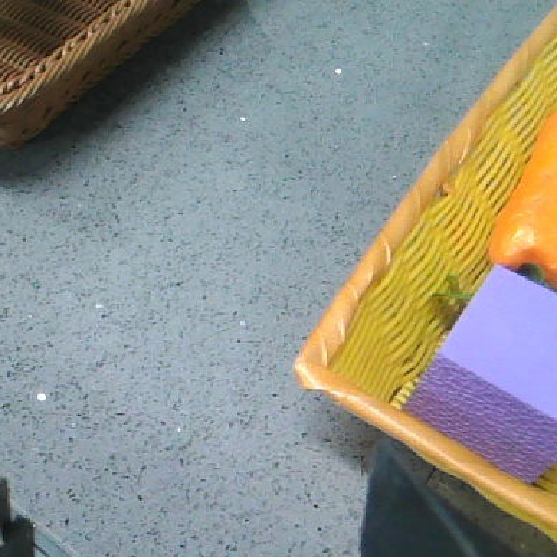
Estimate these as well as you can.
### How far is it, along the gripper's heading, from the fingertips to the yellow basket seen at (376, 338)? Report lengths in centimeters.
20.1

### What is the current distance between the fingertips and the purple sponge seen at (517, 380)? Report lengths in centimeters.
20.4

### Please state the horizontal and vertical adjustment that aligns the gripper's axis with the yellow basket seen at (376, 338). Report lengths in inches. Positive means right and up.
[+3.3, -1.8]

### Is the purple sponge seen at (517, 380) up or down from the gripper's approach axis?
down

